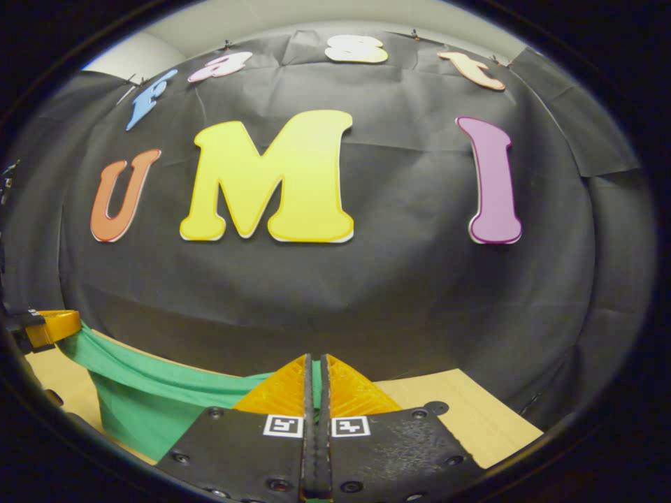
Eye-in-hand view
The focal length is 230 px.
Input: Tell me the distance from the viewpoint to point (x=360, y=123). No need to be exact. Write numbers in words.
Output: thirty-nine centimetres
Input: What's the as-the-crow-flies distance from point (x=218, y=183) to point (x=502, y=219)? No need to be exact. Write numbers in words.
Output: fifty-seven centimetres
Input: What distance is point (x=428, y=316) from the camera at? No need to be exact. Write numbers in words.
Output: thirty-nine centimetres
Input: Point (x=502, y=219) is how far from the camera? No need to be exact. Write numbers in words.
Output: thirty-five centimetres
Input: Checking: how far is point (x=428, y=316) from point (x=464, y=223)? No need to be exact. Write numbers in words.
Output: twenty-one centimetres
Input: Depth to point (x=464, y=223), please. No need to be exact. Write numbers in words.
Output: thirty-six centimetres
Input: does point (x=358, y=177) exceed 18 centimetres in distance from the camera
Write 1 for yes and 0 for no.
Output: 1
